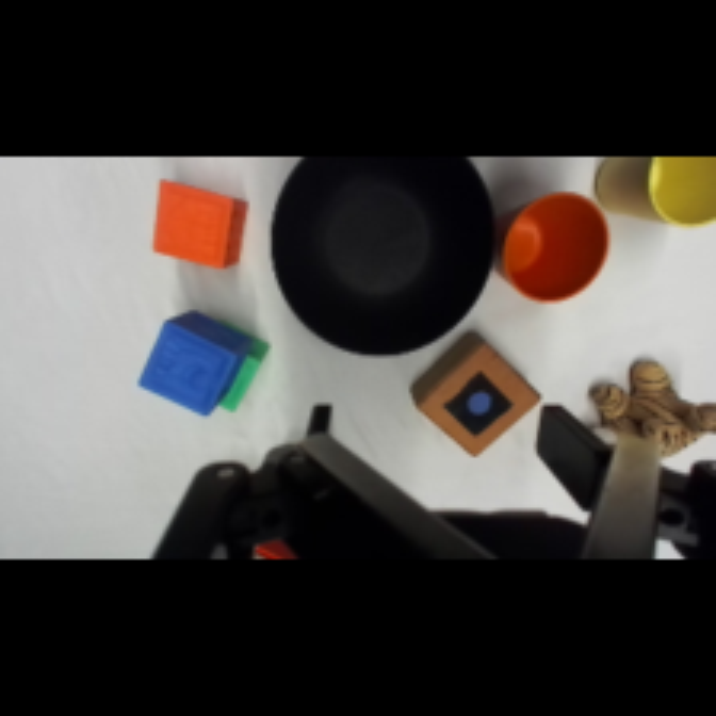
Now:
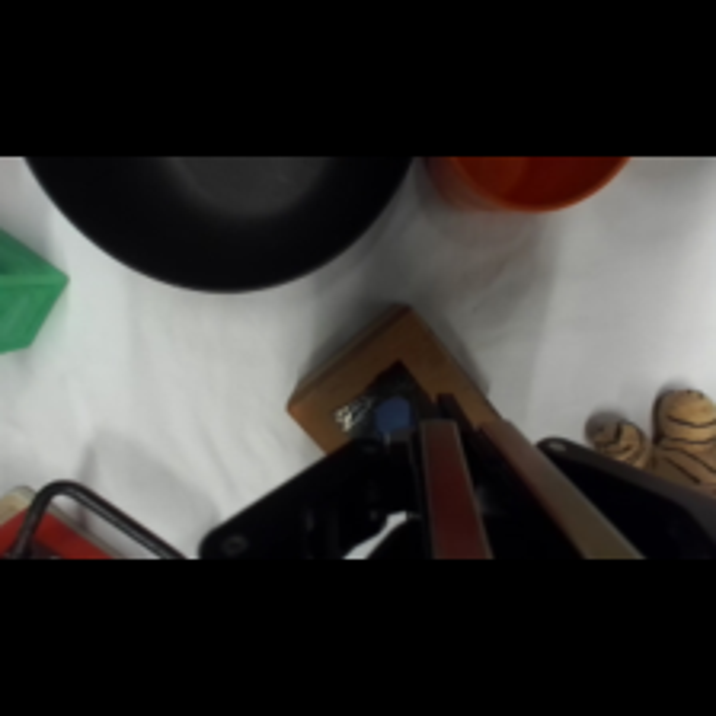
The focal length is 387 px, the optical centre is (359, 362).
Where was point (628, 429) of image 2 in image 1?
[613, 389]
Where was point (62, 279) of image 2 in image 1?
[266, 347]
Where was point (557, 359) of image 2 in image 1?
[568, 352]
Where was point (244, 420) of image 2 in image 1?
[380, 414]
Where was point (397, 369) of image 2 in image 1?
[479, 376]
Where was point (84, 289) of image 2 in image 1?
[279, 350]
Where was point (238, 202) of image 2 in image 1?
[370, 289]
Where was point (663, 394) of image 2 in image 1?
[634, 365]
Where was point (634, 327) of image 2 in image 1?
[614, 327]
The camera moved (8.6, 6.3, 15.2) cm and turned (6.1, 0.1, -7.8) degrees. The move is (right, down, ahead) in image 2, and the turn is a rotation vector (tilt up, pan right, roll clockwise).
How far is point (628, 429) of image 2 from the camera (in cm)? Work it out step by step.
Same point in image 1: (613, 389)
Lens distortion: small
Without the rotation = (613, 389) rotated by (-6.1, -0.1, 7.8) degrees = (608, 466)
Shift in y = 466 - 429 = 37 px
Pixels from centre = 466 - 362 = 104 px
Depth = (focal length * move down - pixels from centre * move ahead) / shift = (387 * 6.3 - 104 * 15.2) / 37 = (2438.1 - 1580.8) / 37 = 857.3 / 37 = 23.2 cm
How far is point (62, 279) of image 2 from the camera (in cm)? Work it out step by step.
Same point in image 1: (266, 347)
Lens distortion: small
Without the rotation = (266, 347) rotated by (-6.1, -0.1, 7.8) degrees = (265, 376)
Shift in x = 265 - 62 = 203 px
Pixels from centre = 265 - 359 = -94 px
Depth = (focal length * move right - pixels from centre * move ahead) / shift = (387 * 8.6 - (-94) * 15.2) / 203 = (3328.2 - (-1428.8)) / 203 = 4757 / 203 = 23.4 cm
